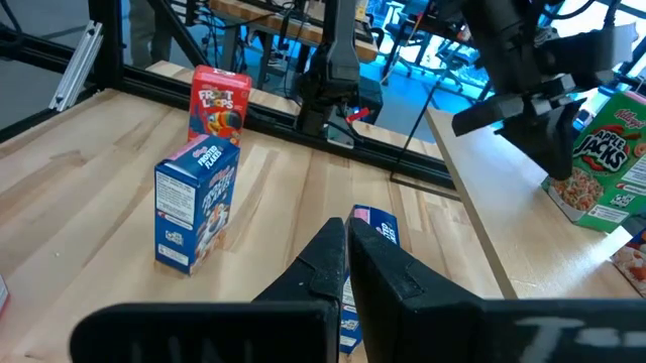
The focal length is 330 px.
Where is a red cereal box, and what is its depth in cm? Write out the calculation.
Location: (220, 89)
Opposite edges: (191, 102), (246, 111)
Size in pixels = sqrt((246 - 191)**2 + (111 - 102)**2) = 56 px
Physical size ~ 7.3 cm
Depth = focal length * physical size / size in pixels = 330 * 7.3 / 56 = 43.0 cm
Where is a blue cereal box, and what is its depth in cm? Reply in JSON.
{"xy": [196, 172], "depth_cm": 26.5}
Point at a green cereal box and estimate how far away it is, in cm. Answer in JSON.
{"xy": [600, 196], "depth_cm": 31.4}
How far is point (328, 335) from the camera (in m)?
0.037
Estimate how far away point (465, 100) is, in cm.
375.0
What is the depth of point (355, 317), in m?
0.273
